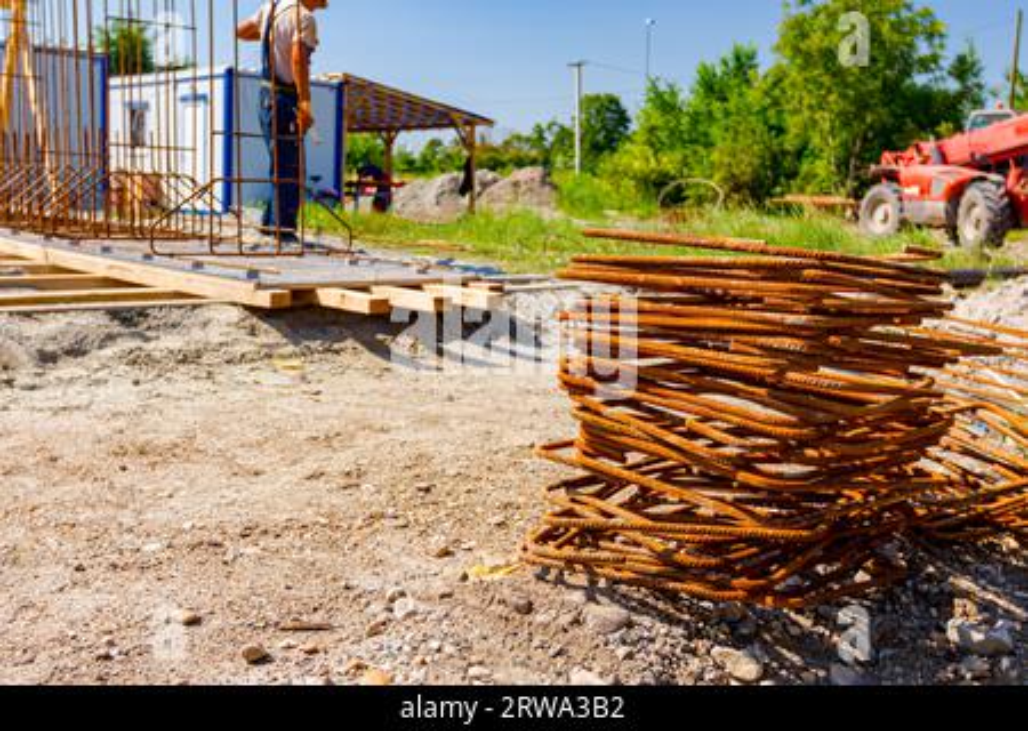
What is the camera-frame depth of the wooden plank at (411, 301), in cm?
527.7
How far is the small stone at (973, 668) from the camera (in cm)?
224.6
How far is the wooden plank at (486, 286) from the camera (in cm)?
562.9
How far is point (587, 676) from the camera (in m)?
2.006
